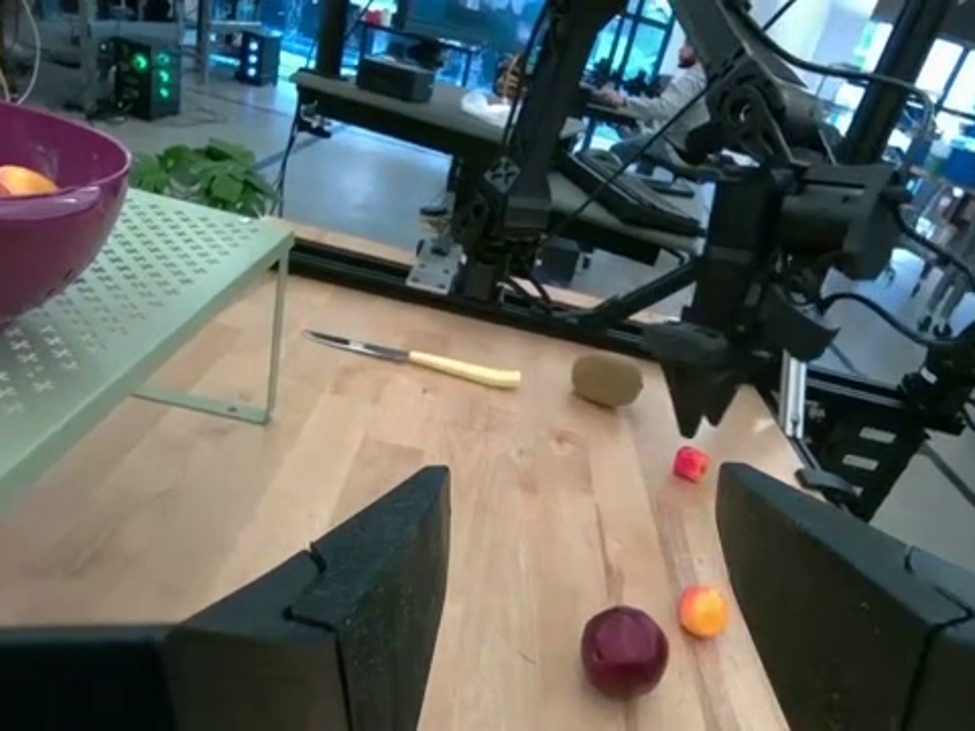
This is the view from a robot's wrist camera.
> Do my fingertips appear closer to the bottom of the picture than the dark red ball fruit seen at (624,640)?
No
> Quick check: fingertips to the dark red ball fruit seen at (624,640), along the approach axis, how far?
About 7.4 inches
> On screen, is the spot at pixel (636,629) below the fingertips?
Yes
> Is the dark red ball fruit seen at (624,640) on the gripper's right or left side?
Right
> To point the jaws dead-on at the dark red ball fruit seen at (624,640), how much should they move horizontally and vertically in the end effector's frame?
Right by 1.8 inches, then down by 7.9 inches
